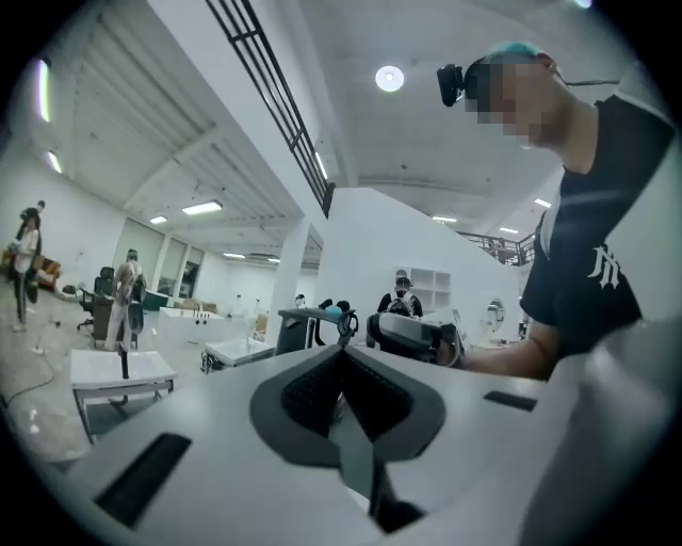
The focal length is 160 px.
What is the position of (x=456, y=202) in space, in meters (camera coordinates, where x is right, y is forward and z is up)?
(4.368, 5.024, 2.565)

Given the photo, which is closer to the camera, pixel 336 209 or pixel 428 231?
pixel 428 231

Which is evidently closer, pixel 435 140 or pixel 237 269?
pixel 435 140

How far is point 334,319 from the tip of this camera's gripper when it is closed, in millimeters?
1388

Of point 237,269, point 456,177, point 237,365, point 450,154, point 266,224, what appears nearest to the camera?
point 237,365

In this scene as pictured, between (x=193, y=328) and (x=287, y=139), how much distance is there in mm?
4042

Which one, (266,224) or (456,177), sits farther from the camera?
(456,177)

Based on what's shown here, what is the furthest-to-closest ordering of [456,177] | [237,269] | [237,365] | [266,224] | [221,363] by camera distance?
[237,269], [456,177], [266,224], [221,363], [237,365]

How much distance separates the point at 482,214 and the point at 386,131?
4.915 metres

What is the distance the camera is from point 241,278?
211.24 inches

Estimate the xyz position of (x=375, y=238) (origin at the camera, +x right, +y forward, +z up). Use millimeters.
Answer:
(651, 2890, 588)

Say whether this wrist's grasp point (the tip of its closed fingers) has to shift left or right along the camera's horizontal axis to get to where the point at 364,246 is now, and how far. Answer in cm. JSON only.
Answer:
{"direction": "right", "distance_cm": 44.4}

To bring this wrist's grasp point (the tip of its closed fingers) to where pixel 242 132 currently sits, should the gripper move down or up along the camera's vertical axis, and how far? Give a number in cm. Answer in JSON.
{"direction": "up", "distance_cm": 117.9}

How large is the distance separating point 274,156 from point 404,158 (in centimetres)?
451.8

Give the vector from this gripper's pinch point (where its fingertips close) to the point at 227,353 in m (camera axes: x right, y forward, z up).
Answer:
(-1.124, 1.197, -0.773)

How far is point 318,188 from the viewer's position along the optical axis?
9.893ft

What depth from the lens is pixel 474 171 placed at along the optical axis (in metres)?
3.762

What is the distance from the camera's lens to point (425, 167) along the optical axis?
4.339m

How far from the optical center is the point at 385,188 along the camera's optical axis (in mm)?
5483

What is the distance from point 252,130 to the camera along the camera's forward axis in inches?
40.24

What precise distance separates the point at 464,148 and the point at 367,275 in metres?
4.652

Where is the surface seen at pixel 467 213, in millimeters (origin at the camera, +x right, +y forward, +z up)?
(5102, 5306, 2273)

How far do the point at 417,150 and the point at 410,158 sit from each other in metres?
0.341

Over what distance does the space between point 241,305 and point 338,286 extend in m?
4.329

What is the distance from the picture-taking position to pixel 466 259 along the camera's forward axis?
2.451 meters

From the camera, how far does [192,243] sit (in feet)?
15.571

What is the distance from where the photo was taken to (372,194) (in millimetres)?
3186
